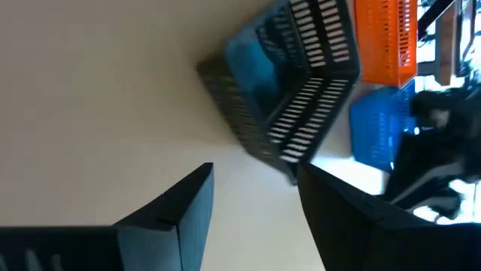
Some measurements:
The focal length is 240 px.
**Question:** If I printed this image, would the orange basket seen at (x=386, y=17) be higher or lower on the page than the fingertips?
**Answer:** higher

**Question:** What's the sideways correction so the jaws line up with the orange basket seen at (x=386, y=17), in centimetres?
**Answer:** 19.6 centimetres to the right

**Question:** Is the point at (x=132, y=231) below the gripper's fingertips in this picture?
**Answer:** yes

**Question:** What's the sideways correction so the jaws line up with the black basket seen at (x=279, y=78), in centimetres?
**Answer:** 3.1 centimetres to the right

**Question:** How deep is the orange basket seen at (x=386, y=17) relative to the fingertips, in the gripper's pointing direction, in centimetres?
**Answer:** 28.0 centimetres

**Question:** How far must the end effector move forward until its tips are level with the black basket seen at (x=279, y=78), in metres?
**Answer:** 0.162 metres

